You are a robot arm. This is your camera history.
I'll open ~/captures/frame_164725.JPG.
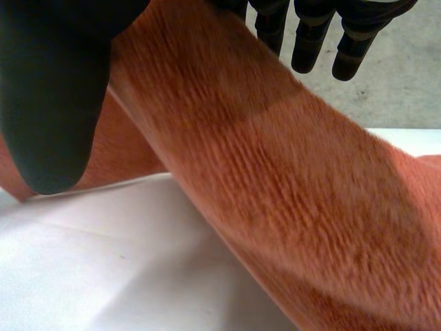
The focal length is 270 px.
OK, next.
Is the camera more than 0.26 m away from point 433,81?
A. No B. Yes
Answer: B
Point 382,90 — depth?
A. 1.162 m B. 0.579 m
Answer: B
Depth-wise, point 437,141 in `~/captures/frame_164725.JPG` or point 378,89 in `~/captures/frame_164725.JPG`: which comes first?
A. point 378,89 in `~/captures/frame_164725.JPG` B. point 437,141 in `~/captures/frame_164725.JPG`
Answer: B
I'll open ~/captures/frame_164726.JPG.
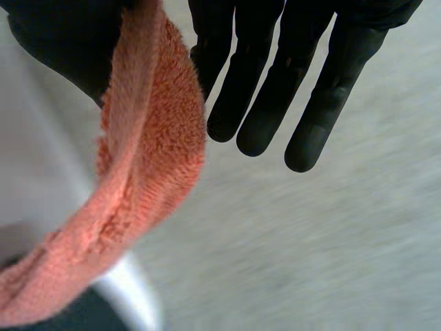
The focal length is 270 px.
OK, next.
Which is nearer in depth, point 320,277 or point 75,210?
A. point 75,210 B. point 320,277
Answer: A
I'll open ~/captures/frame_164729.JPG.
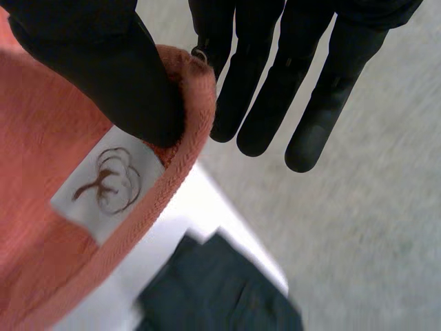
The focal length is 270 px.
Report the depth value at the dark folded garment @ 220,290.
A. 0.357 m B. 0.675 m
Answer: A
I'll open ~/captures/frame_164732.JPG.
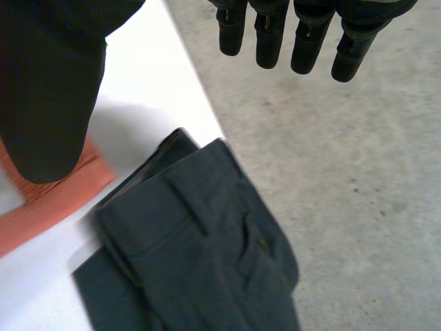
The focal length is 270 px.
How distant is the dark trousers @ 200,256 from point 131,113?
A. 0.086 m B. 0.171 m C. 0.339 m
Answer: B
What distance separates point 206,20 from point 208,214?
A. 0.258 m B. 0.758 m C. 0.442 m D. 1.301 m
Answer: C
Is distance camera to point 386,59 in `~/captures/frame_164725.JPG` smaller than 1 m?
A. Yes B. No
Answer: A
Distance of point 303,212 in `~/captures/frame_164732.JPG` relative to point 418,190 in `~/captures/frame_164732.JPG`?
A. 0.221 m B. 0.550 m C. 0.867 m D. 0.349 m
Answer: A
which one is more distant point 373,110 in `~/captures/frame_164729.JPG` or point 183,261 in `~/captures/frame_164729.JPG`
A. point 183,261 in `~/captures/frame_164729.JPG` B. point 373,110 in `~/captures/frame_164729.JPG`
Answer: B
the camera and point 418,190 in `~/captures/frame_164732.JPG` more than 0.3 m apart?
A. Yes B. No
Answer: A
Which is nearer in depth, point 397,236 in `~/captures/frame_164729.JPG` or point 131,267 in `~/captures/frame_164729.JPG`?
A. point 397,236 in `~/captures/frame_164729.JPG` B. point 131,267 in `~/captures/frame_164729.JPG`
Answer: B
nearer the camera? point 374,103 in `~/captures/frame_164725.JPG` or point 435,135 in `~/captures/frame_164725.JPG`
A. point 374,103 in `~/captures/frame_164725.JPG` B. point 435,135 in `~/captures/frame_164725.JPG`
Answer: B
